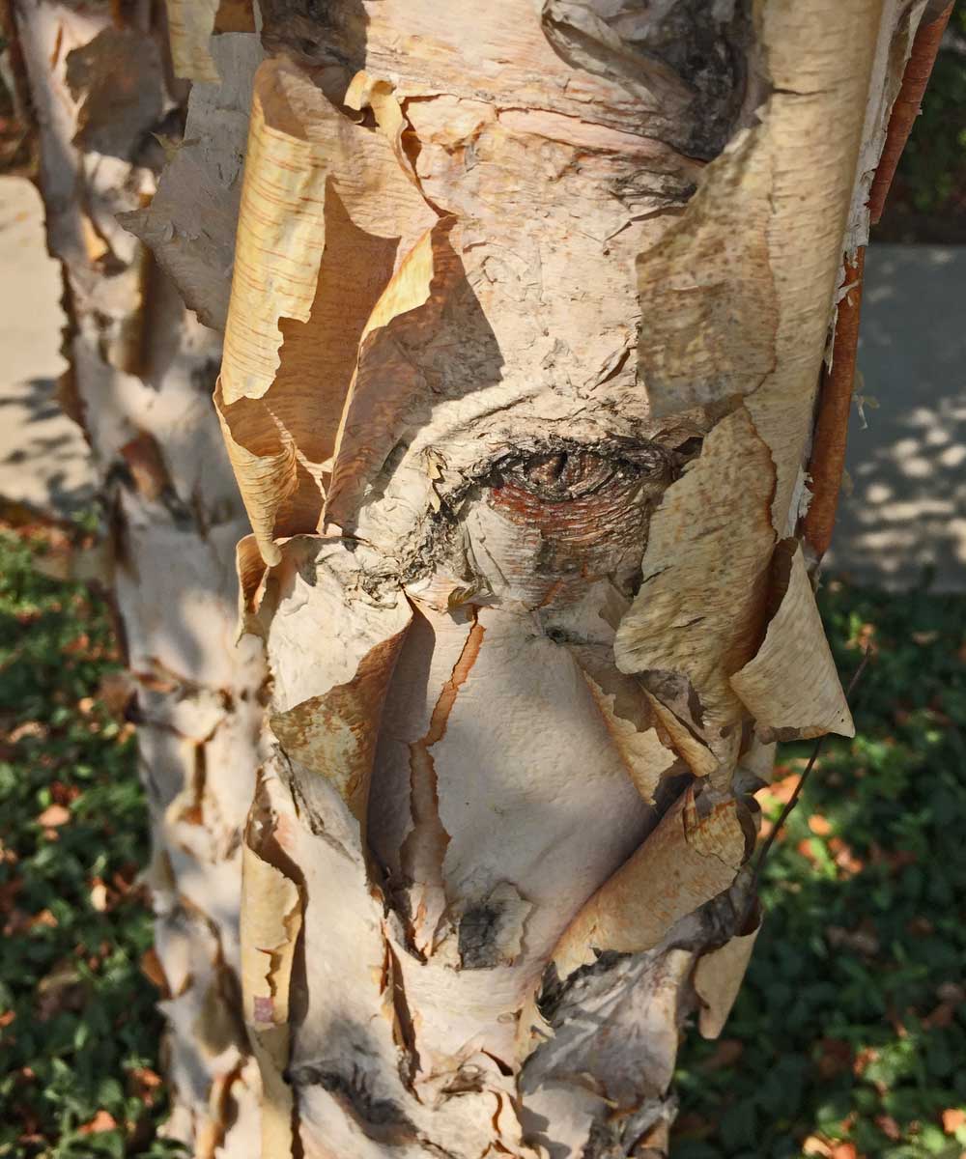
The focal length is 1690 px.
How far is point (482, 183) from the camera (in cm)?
39.0
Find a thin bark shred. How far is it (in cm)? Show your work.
Position in the image: (834, 413)
Edge pixels: (815, 555), (860, 249)
Size in the image = √((860 - 815)² + (555 - 249)²) = 309 px
Real size ≈ 8.5 cm
Depth = focal length · real size / size in the image = 1690 · 8.5 / 309 = 46.5 cm
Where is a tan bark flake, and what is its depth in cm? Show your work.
Position in the image: (793, 668)
Edge pixels: (796, 546), (796, 736)
Size in the image = 736 - 546 = 190 px
Real size ≈ 5.2 cm
Depth = focal length · real size / size in the image = 1690 · 5.2 / 190 = 46.3 cm
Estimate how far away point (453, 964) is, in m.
0.530
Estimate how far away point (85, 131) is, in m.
0.605
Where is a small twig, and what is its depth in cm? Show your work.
Position in the image: (791, 805)
Edge pixels: (738, 931), (866, 650)
Size in the image = √((866 - 738)² + (931 - 650)²) = 309 px
Real size ≈ 10.2 cm
Depth = focal length · real size / size in the image = 1690 · 10.2 / 309 = 55.8 cm
